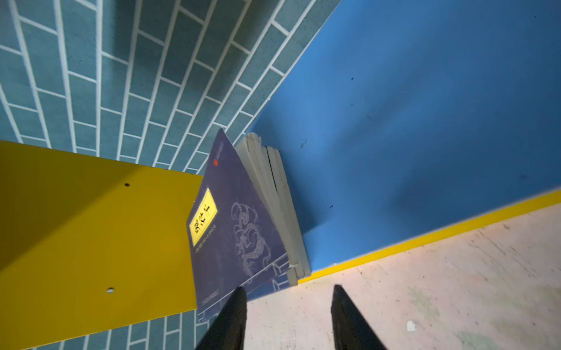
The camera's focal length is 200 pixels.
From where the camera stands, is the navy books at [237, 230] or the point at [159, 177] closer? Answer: the navy books at [237, 230]
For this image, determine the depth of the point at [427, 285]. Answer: around 22.5 centimetres
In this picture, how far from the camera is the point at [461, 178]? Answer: around 10.6 centimetres
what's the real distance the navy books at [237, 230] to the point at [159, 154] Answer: around 48.9 centimetres
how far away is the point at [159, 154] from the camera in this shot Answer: around 55.4 centimetres
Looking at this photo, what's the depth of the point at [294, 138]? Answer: around 21.3 centimetres
